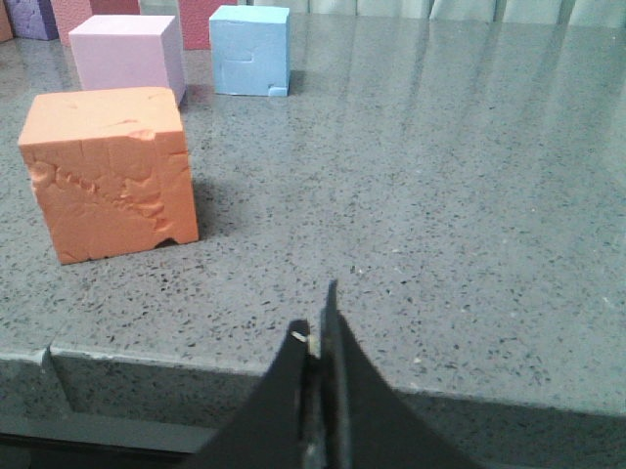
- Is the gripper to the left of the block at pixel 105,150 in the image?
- no
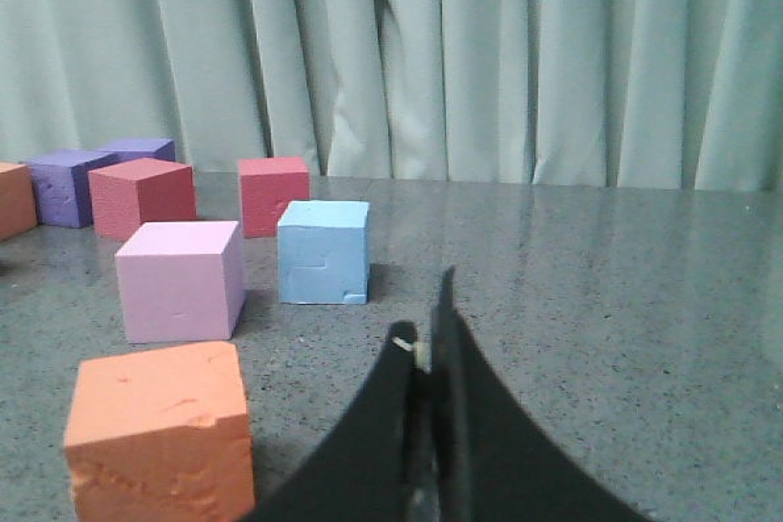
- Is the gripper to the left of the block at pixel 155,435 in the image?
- no
